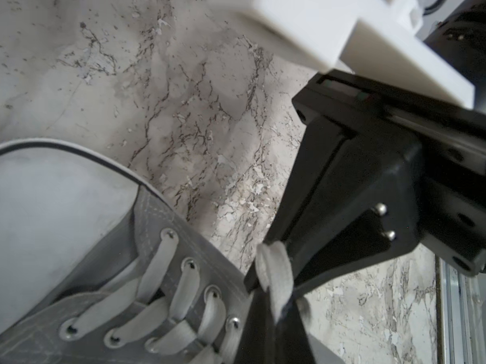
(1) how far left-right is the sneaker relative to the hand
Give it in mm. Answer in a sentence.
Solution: The left/right gap between the gripper fingers and the sneaker measures 75 millimetres left.
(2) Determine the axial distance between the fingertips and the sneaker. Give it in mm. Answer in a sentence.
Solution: In the gripper's forward direction, the gap from the tips to the sneaker measures 7 millimetres.
